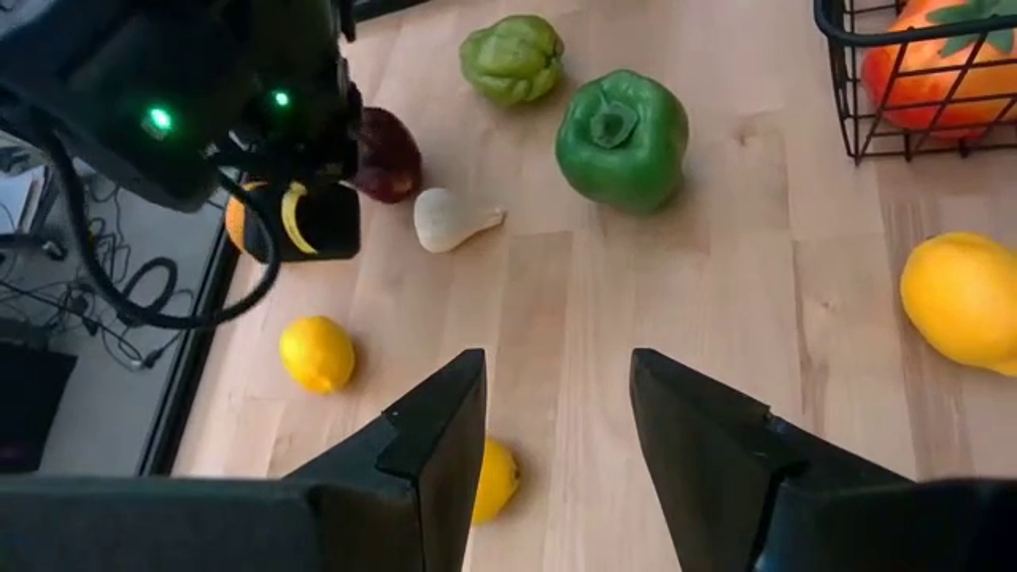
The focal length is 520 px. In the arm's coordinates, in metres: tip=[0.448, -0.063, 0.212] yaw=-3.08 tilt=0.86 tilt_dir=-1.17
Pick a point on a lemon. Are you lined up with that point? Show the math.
Lemon: pixel (958, 280)
Spot straight below the gripper: (671, 477)
Gap right in the picture ~ 0.143 m
Gap up in the picture ~ 0.074 m
Picture right, in the arm's axes = (cos(yaw), sin(yaw)) = (cos(-3.08), sin(-3.08)) = (-0.998, -0.062)
Picture up, in the arm's axes = (-sin(yaw), cos(yaw)) = (0.062, -0.998)
Move = gap right * picture right + gap up * picture up = 0.143 * (-0.998, -0.062) + 0.074 * (0.062, -0.998) = (-0.138, -0.083) m
Goal = tip + move = (0.448, -0.063) + (-0.138, -0.083) = (0.310, -0.146) m
Distance to move = sqrt((-0.138)**2 + (-0.083)**2) = 0.161 m
Lined up (within 0.02 m)? 0.161 >= 0.02, so no
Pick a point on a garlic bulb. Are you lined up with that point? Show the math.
Garlic bulb: pixel (453, 215)
Spot straight below the gripper: (671, 477)
Gap right in the picture ~ -0.127 m
Gap up in the picture ~ 0.184 m
Picture right, in the arm's axes = (cos(yaw), sin(yaw)) = (cos(-3.08), sin(-3.08)) = (-0.998, -0.062)
Picture up, in the arm's axes = (-sin(yaw), cos(yaw)) = (0.062, -0.998)
Move = gap right * picture right + gap up * picture up = -0.127 * (-0.998, -0.062) + 0.184 * (0.062, -0.998) = (0.138, -0.176) m
Goal = tip + move = (0.448, -0.063) + (0.138, -0.176) = (0.586, -0.239) m
Distance to move = sqrt(0.138**2 + (-0.176)**2) = 0.224 m
Lined up (within 0.02 m)? 0.224 >= 0.02, so no
